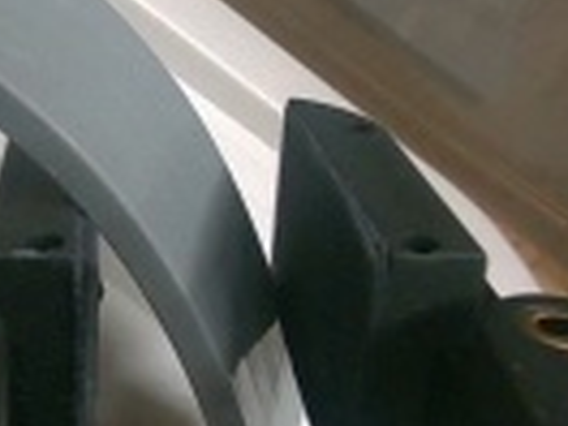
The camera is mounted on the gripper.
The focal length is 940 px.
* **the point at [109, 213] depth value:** 7.9 cm
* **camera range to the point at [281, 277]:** 10.3 cm
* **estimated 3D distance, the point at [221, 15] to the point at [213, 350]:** 11.7 cm
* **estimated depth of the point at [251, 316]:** 9.8 cm
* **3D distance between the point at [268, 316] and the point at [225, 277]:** 1.1 cm
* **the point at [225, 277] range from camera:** 9.4 cm
